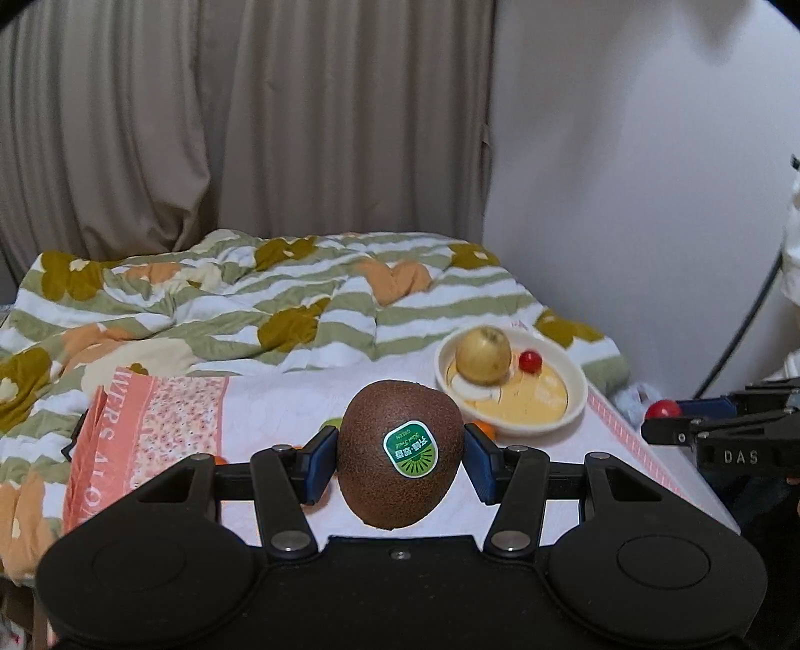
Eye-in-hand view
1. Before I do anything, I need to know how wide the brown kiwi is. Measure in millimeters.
47 mm
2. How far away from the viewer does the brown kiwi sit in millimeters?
128 mm
